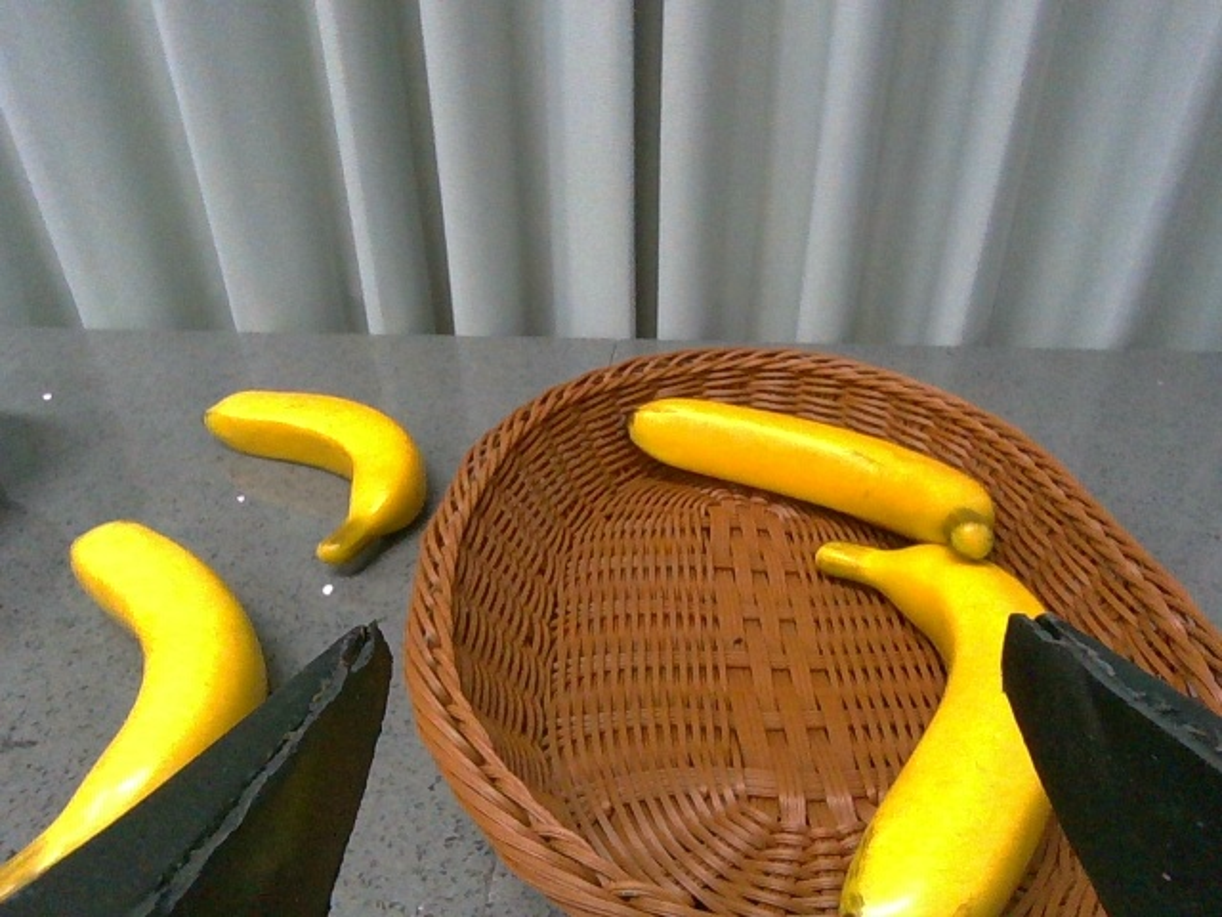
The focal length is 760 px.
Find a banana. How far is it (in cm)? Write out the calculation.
Pixel: (881, 482)
Edges: (637, 409), (993, 519)
Size in the image = sqrt((993 - 637)**2 + (519 - 409)**2) = 373 px
Actual size ~ 17.7 cm
Distance from the camera = focal length * actual size / size in the image = 760 * 17.7 / 373 = 36.1 cm
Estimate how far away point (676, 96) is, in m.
0.555
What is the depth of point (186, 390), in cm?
55.9
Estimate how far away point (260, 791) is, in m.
0.070
